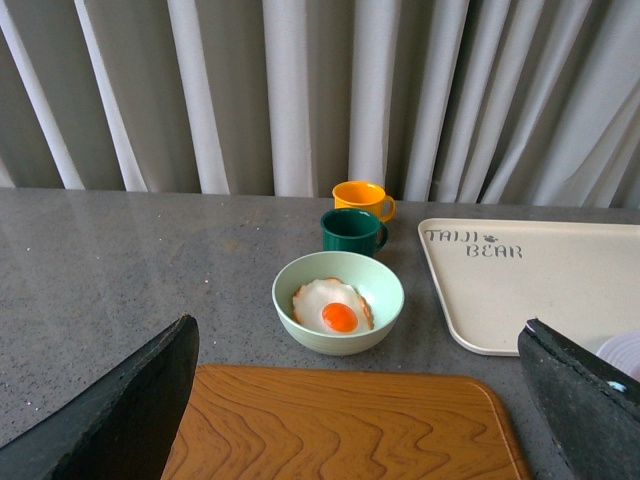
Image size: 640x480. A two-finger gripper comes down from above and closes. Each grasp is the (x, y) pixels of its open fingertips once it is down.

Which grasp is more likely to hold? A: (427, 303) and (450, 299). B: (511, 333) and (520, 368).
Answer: A

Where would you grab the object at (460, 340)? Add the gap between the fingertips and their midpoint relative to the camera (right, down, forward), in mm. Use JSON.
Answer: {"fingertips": [[425, 298], [449, 294]], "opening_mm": 30, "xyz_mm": [137, 59, 461]}

